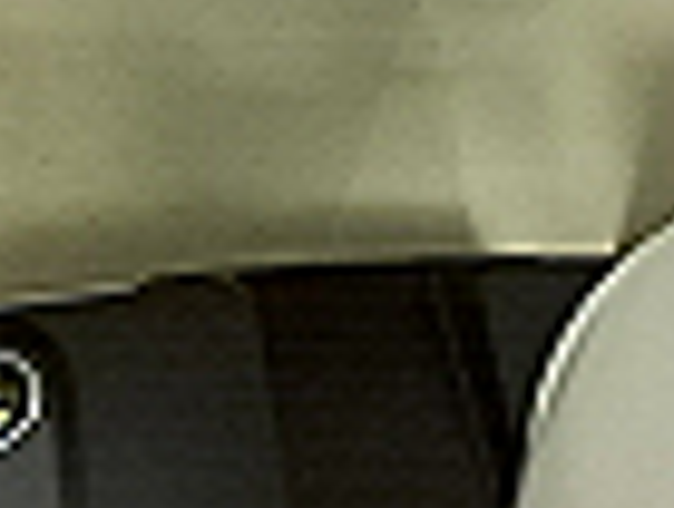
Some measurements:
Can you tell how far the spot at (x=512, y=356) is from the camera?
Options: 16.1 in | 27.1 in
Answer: 27.1 in
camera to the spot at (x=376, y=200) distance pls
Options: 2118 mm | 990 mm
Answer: 990 mm
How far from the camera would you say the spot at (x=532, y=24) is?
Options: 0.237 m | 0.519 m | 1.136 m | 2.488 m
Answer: 1.136 m
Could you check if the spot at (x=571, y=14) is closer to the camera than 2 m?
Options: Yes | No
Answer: Yes
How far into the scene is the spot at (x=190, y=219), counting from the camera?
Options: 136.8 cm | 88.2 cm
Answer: 88.2 cm
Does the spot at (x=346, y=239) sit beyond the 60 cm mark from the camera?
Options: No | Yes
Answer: Yes
